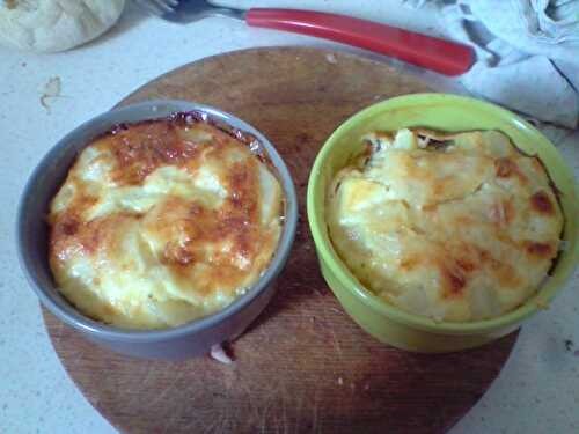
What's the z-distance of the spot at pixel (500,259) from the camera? 36.9 centimeters
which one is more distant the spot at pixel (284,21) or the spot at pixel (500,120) the spot at pixel (284,21)
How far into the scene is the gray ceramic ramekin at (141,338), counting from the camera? 35.6 centimeters
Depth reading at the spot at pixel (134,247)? 37.7 centimeters
